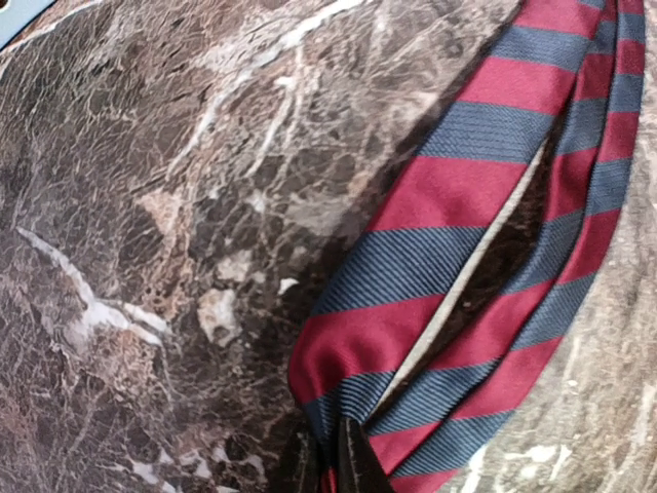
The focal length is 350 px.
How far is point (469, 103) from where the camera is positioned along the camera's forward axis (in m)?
0.101

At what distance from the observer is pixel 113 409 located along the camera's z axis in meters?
0.096

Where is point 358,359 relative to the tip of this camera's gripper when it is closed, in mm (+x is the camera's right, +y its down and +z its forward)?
(8, -23, 1)

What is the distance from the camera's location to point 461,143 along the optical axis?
0.328ft

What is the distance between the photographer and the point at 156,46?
0.100 metres

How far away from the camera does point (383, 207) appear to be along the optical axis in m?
0.098

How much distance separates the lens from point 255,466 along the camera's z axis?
9.9 centimetres

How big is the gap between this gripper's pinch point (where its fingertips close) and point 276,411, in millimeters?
18

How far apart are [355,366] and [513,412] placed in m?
0.063

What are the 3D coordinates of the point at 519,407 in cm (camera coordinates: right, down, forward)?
(7.3, 5.8, 10.5)

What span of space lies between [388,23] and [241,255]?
0.094m

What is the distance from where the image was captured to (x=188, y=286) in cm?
9.9

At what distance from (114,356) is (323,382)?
0.067 meters

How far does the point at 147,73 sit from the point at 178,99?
0.056 ft

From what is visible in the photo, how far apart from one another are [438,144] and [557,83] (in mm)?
65

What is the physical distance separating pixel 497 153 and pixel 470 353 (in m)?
0.064

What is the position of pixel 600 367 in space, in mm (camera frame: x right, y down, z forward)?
(117, 50, 109)

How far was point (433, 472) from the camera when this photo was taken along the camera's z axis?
0.319ft

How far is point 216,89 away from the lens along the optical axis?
0.101m

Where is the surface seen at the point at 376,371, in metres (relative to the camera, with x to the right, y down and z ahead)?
(0.016, 0.035, 0.095)

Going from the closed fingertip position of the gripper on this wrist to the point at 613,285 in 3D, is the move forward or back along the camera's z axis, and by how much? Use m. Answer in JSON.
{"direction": "forward", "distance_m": 0.017}

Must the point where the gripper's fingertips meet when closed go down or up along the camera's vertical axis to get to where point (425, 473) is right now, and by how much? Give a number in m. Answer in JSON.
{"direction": "down", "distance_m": 0.021}
